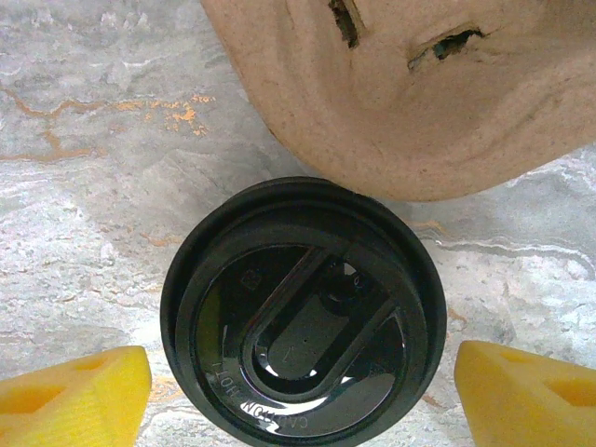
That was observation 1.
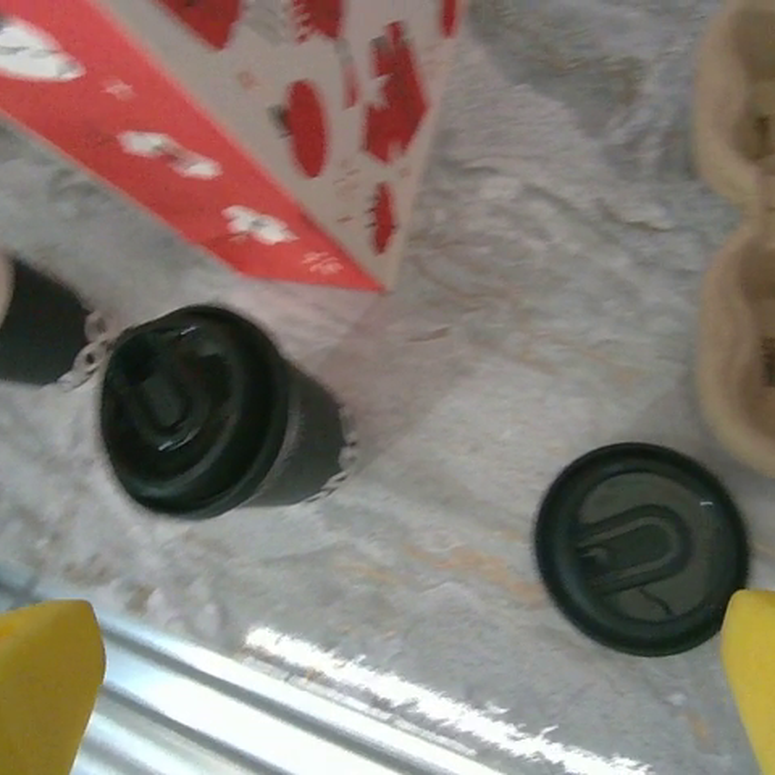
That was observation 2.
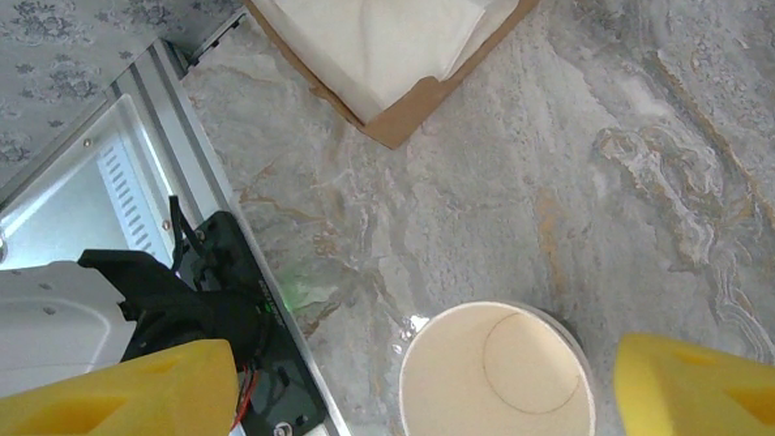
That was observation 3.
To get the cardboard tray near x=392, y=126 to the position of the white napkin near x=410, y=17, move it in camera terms 12 millimetres right, 86 millimetres up and 22 millimetres forward.
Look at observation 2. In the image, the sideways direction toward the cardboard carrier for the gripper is left.
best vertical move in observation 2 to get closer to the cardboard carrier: up
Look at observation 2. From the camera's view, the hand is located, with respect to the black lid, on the left.
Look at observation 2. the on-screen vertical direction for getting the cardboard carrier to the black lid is down
